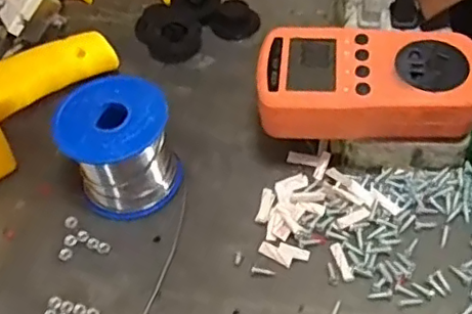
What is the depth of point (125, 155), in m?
0.341
